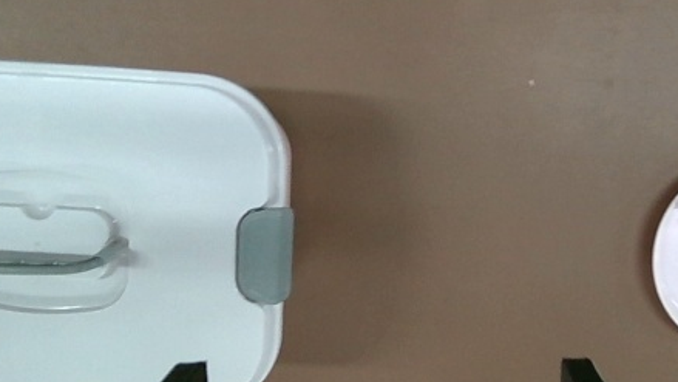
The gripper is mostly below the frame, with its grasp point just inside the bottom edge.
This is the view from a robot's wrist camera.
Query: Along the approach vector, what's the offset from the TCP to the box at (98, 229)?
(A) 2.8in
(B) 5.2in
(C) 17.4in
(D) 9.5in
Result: (D)
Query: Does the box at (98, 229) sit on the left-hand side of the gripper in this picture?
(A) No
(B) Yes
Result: (B)
